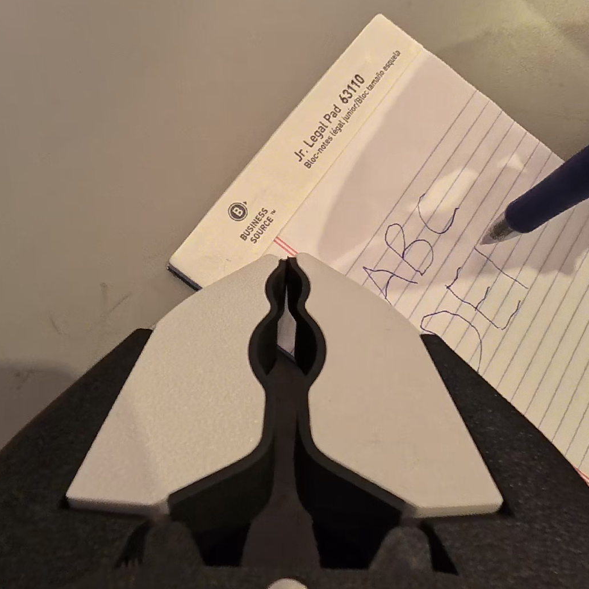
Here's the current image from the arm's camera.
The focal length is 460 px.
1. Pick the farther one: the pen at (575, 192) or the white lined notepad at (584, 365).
the white lined notepad
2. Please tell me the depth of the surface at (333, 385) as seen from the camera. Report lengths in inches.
3.3in
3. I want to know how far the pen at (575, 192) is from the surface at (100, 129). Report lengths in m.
0.142m
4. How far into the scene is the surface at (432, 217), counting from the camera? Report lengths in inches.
6.6in
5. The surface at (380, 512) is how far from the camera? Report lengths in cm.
6.6cm
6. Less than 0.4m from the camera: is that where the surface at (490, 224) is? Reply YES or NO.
YES
